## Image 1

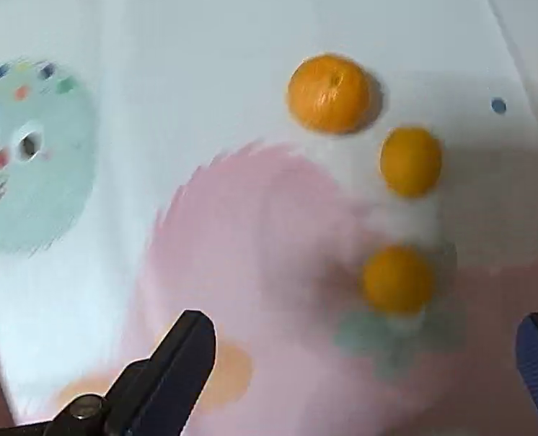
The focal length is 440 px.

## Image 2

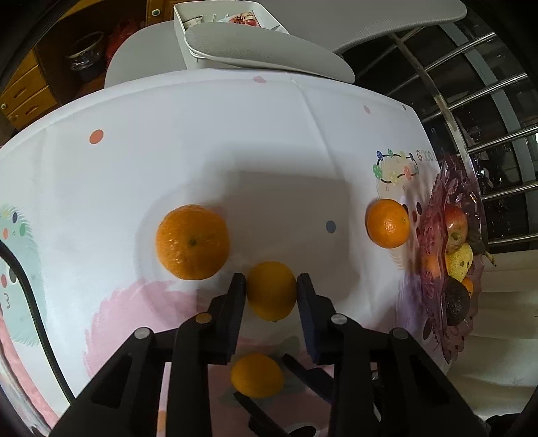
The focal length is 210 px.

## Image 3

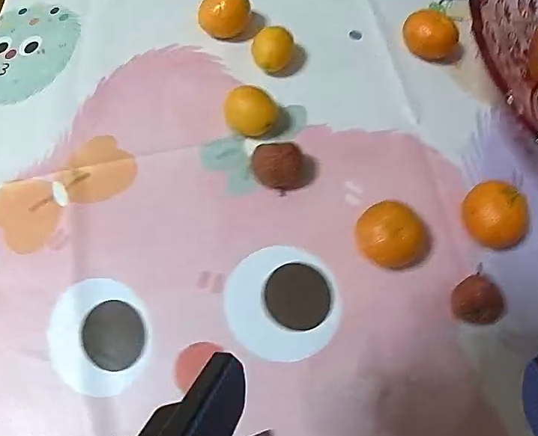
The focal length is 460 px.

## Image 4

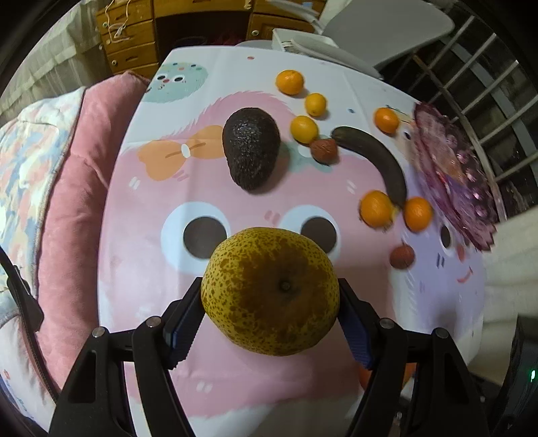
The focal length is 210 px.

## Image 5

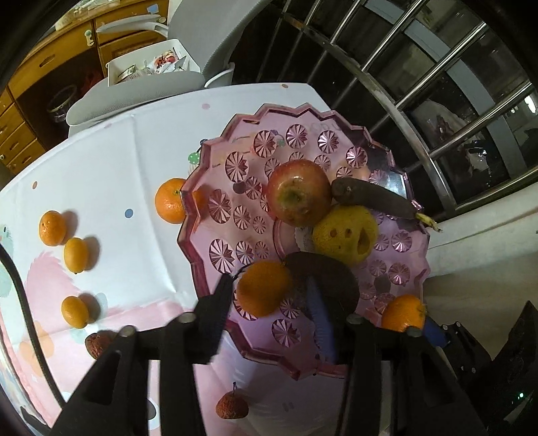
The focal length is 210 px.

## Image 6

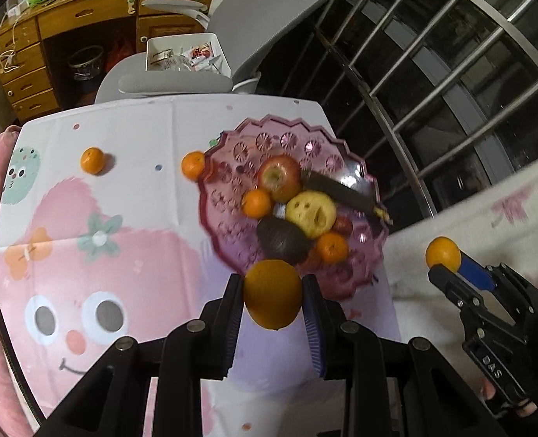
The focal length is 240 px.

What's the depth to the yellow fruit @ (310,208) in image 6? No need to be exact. 31 centimetres
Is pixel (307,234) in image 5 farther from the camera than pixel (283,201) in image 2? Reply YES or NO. YES
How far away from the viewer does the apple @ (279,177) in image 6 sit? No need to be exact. 32 centimetres
